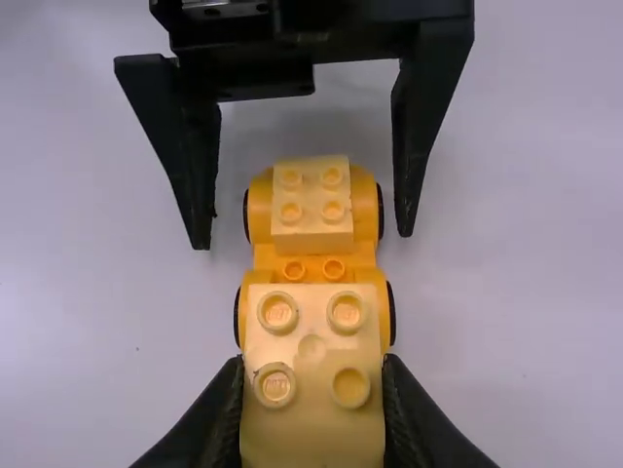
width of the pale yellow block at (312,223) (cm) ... 3.1
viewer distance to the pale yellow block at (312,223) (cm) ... 14.7
